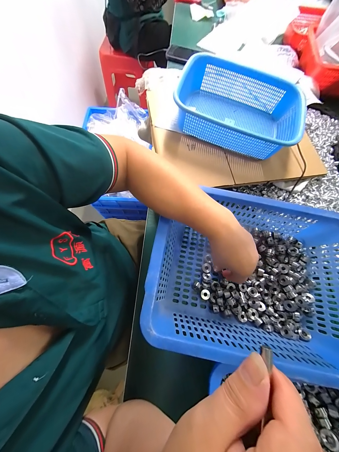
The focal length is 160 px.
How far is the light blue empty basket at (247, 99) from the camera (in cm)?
37.9
